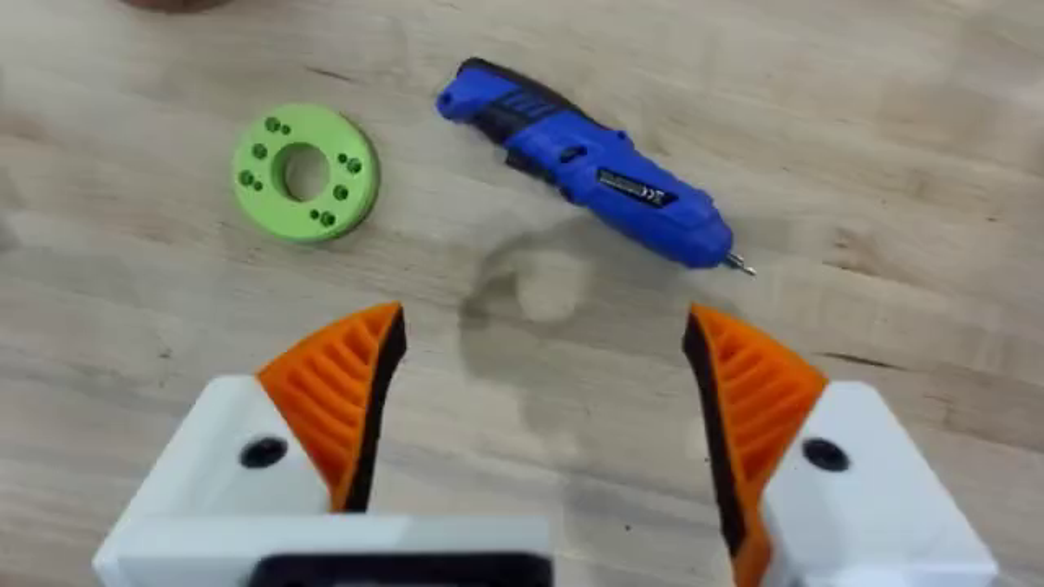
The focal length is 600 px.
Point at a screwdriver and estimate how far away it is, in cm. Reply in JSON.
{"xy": [589, 160], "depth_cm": 36.1}
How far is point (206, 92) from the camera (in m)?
0.396
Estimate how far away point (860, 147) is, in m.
0.405
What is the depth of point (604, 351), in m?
0.407
